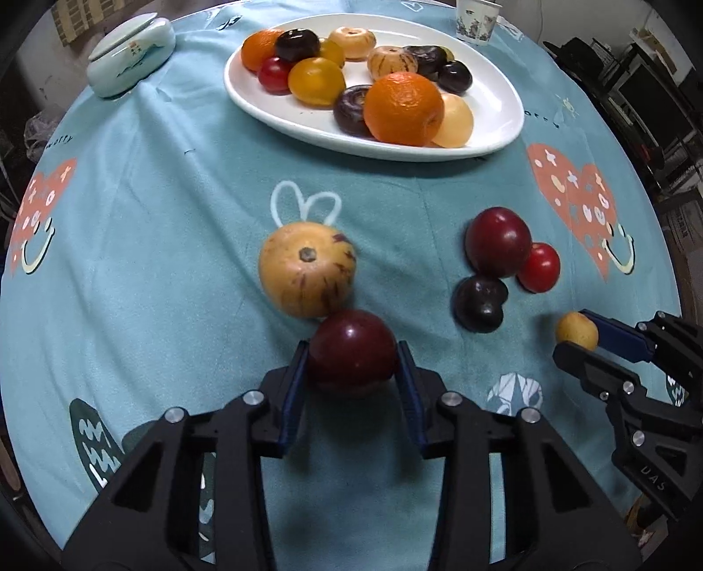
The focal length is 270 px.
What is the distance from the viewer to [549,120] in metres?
0.209

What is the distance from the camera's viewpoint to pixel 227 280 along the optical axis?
134 mm

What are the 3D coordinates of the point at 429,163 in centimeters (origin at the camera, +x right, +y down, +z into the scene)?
(5.3, -7.8, 16.5)

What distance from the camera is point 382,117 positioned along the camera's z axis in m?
0.119

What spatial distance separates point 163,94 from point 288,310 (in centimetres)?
26.6

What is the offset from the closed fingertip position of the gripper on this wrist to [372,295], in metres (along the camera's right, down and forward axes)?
(0.011, -0.026, 0.007)

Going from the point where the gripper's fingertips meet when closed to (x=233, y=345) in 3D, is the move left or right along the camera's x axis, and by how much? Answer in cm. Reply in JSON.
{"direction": "left", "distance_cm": 5.9}

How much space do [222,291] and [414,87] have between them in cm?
14.8

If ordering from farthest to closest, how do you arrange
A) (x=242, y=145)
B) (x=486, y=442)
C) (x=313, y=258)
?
(x=242, y=145) → (x=313, y=258) → (x=486, y=442)

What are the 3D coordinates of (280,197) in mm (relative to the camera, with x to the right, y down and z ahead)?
(-41, -46, 147)

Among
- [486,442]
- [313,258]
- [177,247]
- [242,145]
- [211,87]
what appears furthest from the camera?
[211,87]

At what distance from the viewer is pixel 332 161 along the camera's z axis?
0.520 ft

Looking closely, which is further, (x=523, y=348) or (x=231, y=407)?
(x=523, y=348)

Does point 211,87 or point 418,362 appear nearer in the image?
point 418,362

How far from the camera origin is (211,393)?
0.379 feet

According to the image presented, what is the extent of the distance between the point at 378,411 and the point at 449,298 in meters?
0.070

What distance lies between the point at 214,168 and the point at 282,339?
117 millimetres

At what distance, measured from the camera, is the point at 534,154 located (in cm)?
18.5

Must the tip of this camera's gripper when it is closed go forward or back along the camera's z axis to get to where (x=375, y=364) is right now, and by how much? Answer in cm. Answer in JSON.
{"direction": "back", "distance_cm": 2.9}

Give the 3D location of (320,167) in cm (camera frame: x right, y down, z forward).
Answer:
(-1.9, -6.9, 15.7)

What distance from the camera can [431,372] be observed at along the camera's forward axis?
95 mm

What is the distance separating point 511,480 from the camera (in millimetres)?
52

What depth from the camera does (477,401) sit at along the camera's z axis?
5.00 inches

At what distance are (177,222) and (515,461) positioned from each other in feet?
0.652

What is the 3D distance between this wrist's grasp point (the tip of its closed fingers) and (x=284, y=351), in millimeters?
33

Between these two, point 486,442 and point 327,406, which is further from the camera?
point 327,406

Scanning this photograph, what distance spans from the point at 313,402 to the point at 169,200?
0.153 m
